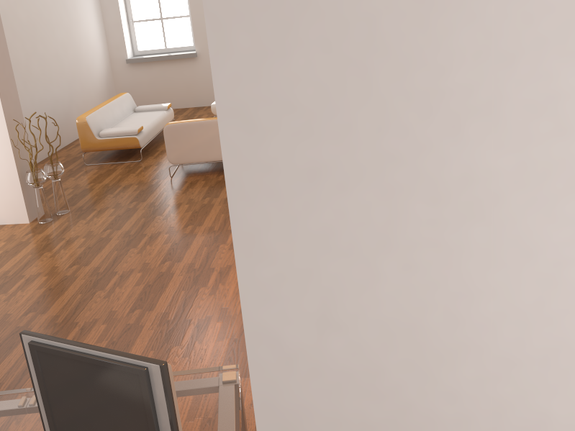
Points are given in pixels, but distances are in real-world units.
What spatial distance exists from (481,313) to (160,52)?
1173 centimetres

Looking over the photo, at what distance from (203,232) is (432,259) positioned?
490 centimetres

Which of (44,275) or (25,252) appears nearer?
(44,275)

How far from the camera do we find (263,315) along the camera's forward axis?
1.01 metres

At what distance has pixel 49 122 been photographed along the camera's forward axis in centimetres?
924

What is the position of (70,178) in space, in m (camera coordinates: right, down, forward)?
(-2.74, -0.47, 7.92)

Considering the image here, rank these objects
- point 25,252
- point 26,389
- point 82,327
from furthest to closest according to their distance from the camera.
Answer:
1. point 25,252
2. point 82,327
3. point 26,389

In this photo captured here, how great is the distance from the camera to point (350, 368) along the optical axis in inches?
40.5

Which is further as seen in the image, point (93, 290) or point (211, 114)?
point (211, 114)

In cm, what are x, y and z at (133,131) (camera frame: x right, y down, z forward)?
(-203, -111, 829)

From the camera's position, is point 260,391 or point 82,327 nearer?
point 260,391

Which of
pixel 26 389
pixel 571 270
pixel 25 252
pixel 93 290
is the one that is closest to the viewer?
pixel 571 270

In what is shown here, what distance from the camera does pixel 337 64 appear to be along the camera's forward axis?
0.86 meters

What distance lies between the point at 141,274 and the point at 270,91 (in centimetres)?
431

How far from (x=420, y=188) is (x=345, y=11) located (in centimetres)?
27

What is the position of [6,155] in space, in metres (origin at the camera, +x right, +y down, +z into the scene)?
(-2.77, -0.59, 6.17)

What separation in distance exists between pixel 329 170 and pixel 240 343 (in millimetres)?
3135

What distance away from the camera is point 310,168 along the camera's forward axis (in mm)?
915

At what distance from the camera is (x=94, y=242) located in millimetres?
5729

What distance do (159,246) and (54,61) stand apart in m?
5.34

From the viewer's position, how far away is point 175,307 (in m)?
4.42

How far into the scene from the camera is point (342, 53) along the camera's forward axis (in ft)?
2.80

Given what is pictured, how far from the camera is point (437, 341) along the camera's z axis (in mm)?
996
